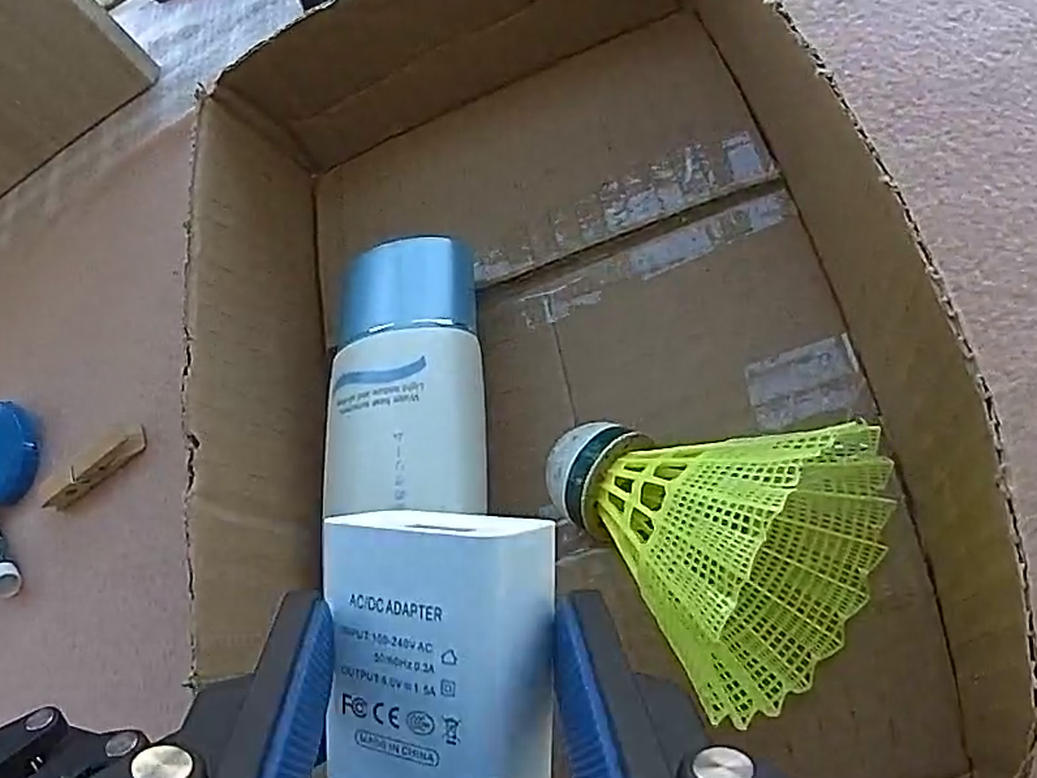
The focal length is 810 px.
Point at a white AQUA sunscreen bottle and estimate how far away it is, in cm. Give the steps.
Location: (409, 377)
Endpoints: (331, 376), (482, 374)
Size in pixels = sqrt((482 - 331)**2 + (376 - 374)**2) = 151 px
Real size ~ 4.1 cm
Distance from the camera = focal length * real size / size in pixels = 810 * 4.1 / 151 = 22.0 cm
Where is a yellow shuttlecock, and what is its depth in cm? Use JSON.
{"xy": [749, 547], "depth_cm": 12.6}
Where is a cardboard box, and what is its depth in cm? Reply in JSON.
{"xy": [576, 82], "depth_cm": 24.9}
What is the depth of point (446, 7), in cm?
23.7
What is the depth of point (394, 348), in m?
0.210
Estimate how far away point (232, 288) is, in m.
0.235
